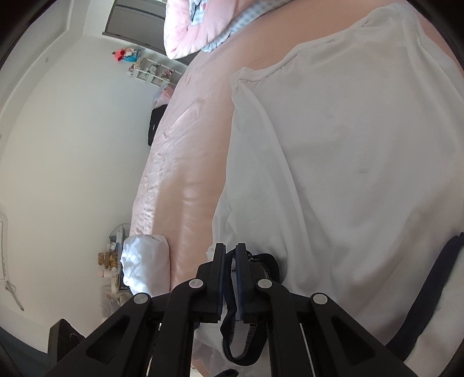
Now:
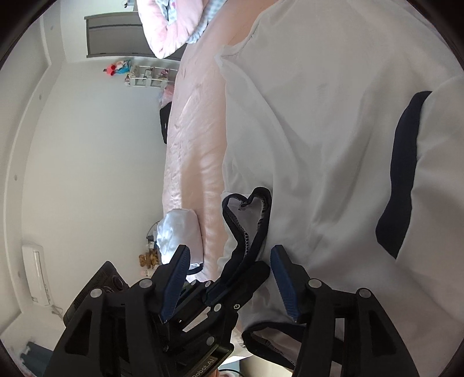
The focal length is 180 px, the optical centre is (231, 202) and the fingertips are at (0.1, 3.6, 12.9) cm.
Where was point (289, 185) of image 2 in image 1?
[297, 275]
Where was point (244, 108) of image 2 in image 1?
[254, 152]
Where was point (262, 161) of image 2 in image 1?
[269, 233]
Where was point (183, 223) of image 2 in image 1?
[153, 254]
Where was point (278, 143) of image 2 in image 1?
[292, 220]
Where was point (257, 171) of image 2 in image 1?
[260, 242]
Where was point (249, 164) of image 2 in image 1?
[250, 229]
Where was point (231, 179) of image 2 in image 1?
[224, 236]
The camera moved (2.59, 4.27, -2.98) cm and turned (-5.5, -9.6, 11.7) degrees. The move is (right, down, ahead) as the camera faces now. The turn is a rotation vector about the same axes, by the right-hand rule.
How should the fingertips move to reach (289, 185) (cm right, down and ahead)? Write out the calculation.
In image 1: (297, 275)
Lens distortion: too large to triangulate
Depth by eye ≈ 13.6 cm
Right of the camera = (x - centre x) * depth / focal length = (289 - 231) * 13.6 / 180 = 4.4 cm
Down from the camera = (y - centre y) * depth / focal length = (185 - 202) * 13.6 / 180 = -1.3 cm
Offset = (right, down, depth) - fingertips = (4.4, -1.3, 13.6) - (0.1, 3.6, 12.9) = (4.3, -4.9, 0.7) cm
Between the fingers? no
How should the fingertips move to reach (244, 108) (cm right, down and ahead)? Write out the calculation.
In image 1: (254, 152)
Lens distortion: large, but it mostly cancels out here
Without the rotation = (254, 152) rotated by (5.5, 9.6, -11.7) degrees = (273, 124)
Parallax in x = 273 - 244 = 29 px
Pixels from centre = 273 - 231 = 42 px
Depth = (focal length * move right - pixels from centre * move ahead) / parallax = (180 * 2.59 - 42 * (-2.98)) / 29 = (466.2 - (-125.16)) / 29 = 591.36 / 29 = 20.4 cm
Right of the camera ≈ 1.6 cm
Down from the camera ≈ -11.8 cm
Offset = (right, down, depth) - fingertips = (1.6, -11.8, 20.4) - (0.1, 3.6, 12.9) = (1.5, -15.4, 7.5) cm
Between the fingers? no
